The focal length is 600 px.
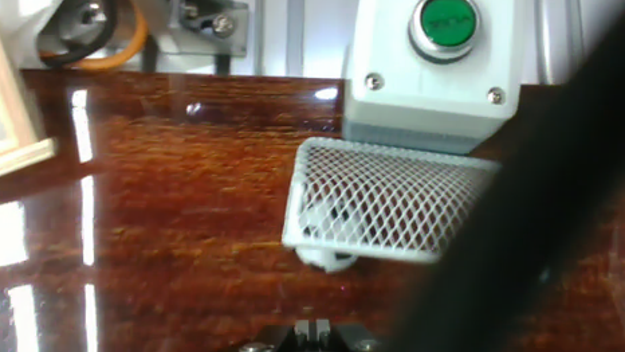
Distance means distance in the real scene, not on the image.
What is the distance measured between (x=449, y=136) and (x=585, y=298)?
11.4 centimetres

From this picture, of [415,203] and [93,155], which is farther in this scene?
[93,155]

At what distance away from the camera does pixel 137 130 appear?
1.062ft

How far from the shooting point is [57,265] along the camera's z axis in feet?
1.019

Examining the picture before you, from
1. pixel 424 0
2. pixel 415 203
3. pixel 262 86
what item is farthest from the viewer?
pixel 262 86

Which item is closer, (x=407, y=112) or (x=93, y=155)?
(x=407, y=112)

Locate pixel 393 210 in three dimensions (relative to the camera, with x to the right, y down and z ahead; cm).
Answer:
(3.5, 1.5, 26.4)

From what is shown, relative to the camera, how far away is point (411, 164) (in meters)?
0.310

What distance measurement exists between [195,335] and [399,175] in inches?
5.08

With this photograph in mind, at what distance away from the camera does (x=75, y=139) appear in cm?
32.2

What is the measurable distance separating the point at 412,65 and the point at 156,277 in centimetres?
16.6

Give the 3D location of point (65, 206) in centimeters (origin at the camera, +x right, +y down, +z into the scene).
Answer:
(-12.7, 1.5, 31.6)

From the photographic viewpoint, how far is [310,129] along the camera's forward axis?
0.328m

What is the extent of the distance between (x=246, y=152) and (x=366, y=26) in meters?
0.101

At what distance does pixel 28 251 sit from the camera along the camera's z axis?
1.021 feet

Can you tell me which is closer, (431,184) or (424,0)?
(424,0)

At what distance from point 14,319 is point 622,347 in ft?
1.011

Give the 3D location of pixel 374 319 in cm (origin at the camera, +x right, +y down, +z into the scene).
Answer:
(3.2, 7.3, 31.1)

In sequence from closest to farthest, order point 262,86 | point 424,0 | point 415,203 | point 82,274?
point 424,0 < point 415,203 < point 82,274 < point 262,86

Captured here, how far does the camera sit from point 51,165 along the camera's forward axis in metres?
0.319

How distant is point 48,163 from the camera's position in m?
0.319

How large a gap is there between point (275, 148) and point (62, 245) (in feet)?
0.390

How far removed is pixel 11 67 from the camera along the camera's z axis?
0.291 meters
